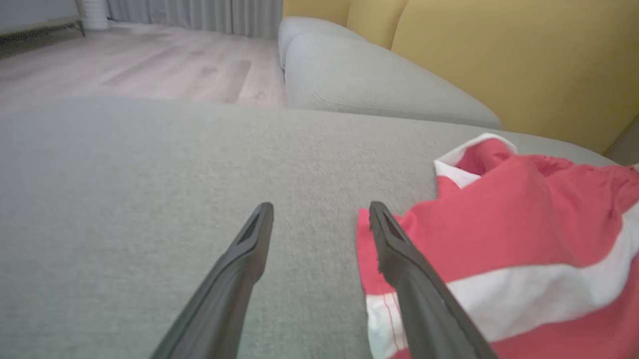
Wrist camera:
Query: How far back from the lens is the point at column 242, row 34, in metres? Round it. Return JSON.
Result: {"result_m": 3.09}
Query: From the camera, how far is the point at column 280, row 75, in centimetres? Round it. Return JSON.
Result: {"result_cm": 187}
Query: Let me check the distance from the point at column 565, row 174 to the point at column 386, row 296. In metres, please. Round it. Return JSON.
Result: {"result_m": 0.22}
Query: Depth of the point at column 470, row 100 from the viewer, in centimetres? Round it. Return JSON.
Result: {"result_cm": 70}
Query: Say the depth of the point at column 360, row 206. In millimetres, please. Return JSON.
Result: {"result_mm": 203}
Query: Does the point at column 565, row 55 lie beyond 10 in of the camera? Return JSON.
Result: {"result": true}
